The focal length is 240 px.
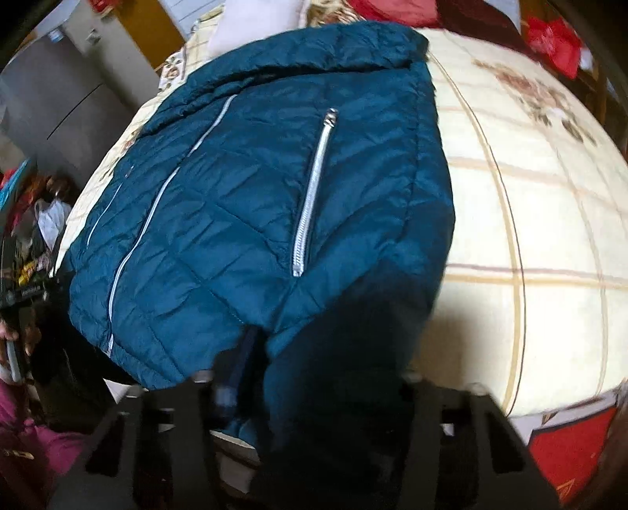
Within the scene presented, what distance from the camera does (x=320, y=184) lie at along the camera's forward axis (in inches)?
6.28

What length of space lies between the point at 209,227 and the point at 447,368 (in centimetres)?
18.8

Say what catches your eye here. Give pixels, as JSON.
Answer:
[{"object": "pale pillow", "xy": [251, 28]}]

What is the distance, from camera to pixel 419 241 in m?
0.108

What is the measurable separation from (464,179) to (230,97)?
345mm

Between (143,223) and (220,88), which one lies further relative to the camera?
(220,88)

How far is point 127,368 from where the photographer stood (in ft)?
0.522

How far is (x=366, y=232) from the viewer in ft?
0.400

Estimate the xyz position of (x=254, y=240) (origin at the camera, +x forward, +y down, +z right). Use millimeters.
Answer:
(154, -18, -32)

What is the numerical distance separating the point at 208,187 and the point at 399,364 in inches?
7.74

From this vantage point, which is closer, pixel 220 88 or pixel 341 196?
pixel 341 196

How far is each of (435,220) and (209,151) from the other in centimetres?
22.8

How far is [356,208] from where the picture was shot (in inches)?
5.43

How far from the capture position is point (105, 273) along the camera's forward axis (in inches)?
7.76

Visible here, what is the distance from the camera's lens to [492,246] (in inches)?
4.97

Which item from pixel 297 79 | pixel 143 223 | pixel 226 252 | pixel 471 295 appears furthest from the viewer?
pixel 297 79

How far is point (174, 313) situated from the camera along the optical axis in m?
0.145

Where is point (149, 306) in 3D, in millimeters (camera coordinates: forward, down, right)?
(155, 29, -118)
